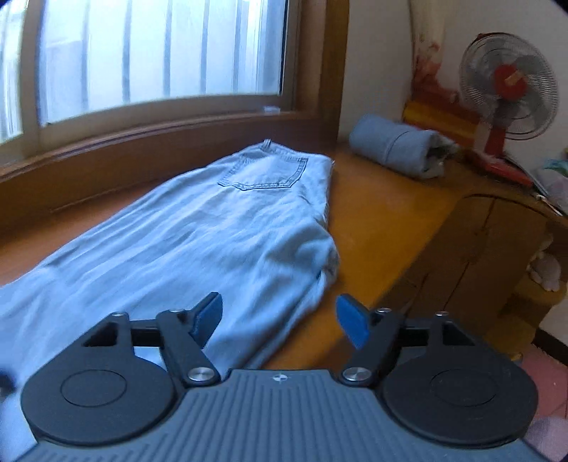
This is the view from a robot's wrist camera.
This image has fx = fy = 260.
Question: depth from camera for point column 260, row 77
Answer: 59.7 centimetres

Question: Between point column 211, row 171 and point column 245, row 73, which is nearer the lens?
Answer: point column 211, row 171

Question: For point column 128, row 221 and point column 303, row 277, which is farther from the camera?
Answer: point column 128, row 221

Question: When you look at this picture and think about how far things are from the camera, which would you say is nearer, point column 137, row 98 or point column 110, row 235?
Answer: point column 110, row 235

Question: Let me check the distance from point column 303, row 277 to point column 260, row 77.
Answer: 60.8 centimetres

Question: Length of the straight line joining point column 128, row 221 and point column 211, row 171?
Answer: 14.3 centimetres

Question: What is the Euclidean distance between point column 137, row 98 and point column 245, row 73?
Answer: 28.0 centimetres

